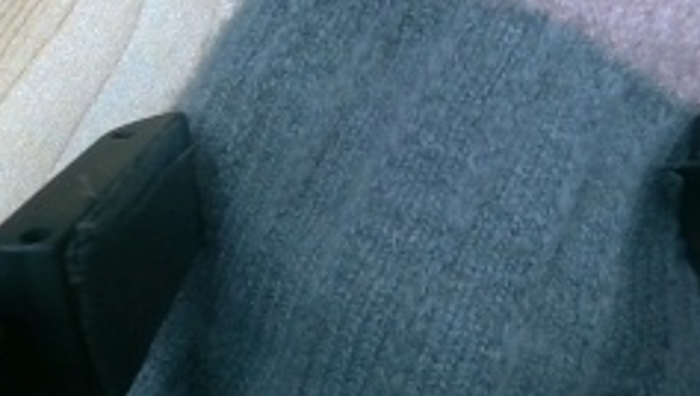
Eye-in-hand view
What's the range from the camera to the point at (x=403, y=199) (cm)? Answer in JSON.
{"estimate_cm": 9}

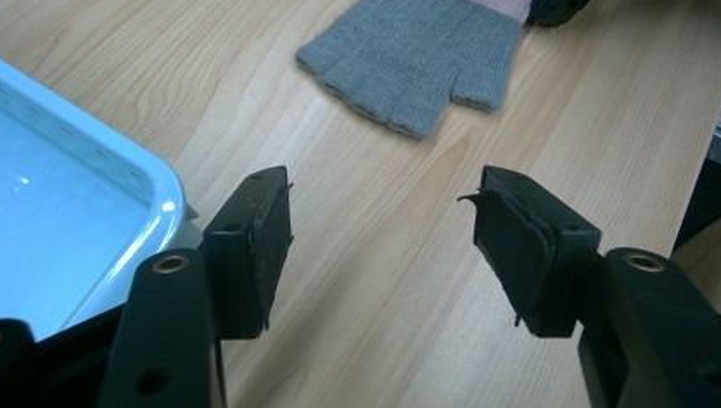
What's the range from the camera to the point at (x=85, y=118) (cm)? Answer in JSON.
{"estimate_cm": 11}

